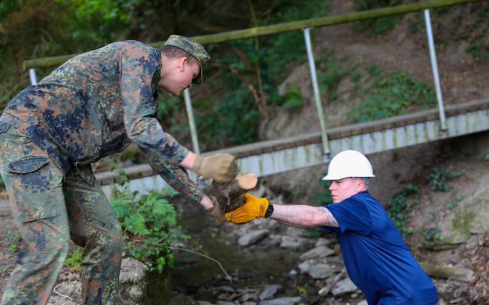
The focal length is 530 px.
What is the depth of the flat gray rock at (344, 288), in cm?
609.8
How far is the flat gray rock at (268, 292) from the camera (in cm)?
617.2
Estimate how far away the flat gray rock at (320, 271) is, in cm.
670.7
